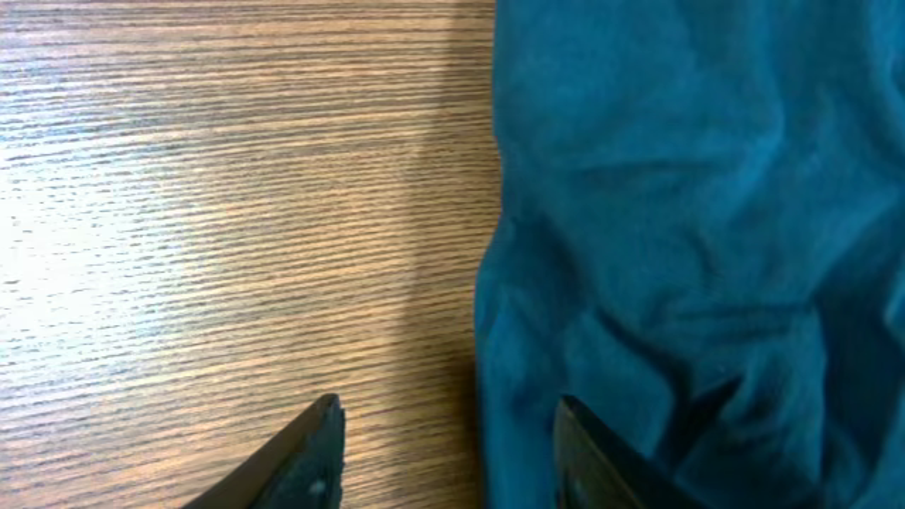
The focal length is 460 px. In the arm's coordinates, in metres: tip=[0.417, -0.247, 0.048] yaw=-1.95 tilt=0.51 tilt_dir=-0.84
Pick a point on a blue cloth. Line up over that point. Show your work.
Blue cloth: pixel (689, 301)
Where the gripper would land: (408, 355)
Gap right in the image ≈ 0.105 m
Gap up in the image ≈ 0.016 m
Image right, in the arm's axes = (cos(yaw), sin(yaw)) = (cos(-1.95), sin(-1.95)) = (-0.370, -0.929)
Image up, in the arm's axes = (-sin(yaw), cos(yaw)) = (0.929, -0.370)
Move = gap right * image right + gap up * image up = 0.105 * (-0.370, -0.929) + 0.016 * (0.929, -0.370) = (-0.024, -0.103) m
Goal = tip + move = (0.417, -0.247) + (-0.024, -0.103) = (0.393, -0.350) m
Distance to move = sqrt((-0.024)^2 + (-0.103)^2) = 0.106 m
Lined up already (within 0.02 m)? 0.106 >= 0.02, so no
